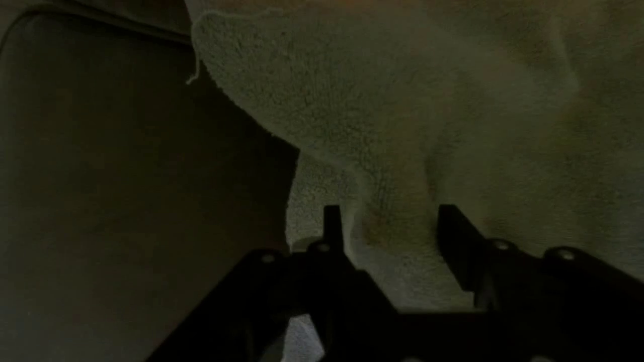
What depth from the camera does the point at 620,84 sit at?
0.230 metres

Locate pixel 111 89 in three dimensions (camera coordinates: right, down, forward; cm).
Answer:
(-14.7, -6.4, 25.5)

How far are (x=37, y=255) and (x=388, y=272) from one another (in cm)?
25.5

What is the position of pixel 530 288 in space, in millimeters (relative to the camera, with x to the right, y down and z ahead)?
(53, 27, 95)

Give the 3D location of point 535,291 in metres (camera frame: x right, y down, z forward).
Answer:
(0.054, 0.028, 0.094)

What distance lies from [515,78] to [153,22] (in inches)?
9.22

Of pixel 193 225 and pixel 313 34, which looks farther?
pixel 193 225

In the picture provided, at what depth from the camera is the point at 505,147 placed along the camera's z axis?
232mm

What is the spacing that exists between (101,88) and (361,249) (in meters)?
0.210

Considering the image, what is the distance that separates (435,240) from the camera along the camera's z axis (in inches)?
6.88

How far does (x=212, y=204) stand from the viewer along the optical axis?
0.266 m

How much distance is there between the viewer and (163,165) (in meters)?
0.261

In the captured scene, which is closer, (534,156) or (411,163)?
(411,163)

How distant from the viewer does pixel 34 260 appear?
0.270 metres

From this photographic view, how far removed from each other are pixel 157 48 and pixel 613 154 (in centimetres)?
30.4

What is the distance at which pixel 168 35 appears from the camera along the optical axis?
9.96 inches

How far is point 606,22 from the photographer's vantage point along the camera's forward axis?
0.737 feet

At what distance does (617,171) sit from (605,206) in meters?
0.023

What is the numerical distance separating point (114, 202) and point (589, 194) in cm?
31.9

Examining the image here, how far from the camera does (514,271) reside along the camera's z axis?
10.4cm

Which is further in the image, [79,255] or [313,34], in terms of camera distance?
[79,255]
